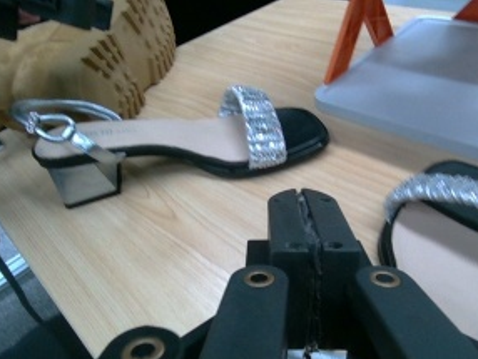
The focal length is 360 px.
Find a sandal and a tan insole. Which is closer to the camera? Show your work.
Sandal: pixel (241, 144), depth ≈ 31.9 cm
Tan insole: pixel (468, 269), depth ≈ 20.1 cm
Comparison: 20.1 < 31.9
Answer: tan insole
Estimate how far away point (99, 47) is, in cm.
35.1
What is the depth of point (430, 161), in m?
0.295
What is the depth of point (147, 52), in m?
0.451
